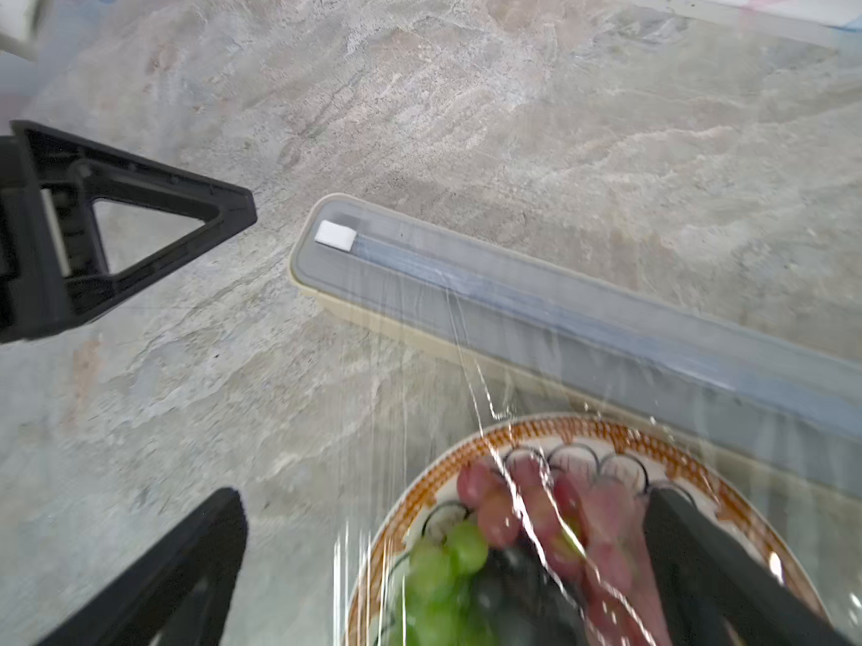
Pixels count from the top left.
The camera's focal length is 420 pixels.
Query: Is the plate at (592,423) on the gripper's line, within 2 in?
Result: No.
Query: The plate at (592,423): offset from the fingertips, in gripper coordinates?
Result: Right by 2.7 in / down by 2.6 in / forward by 3.6 in.
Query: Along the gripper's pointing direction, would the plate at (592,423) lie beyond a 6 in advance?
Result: No.
